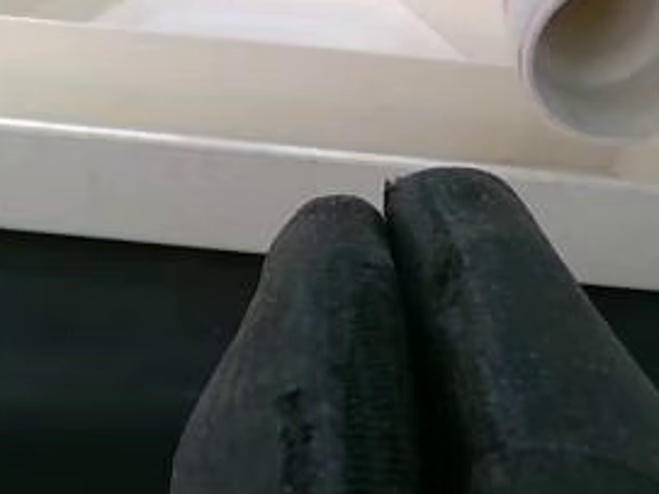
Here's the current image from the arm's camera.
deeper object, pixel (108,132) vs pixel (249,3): Pixel (249,3)
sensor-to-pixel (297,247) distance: 8.4 cm
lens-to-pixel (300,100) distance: 24.1 cm
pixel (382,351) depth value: 7.0 cm
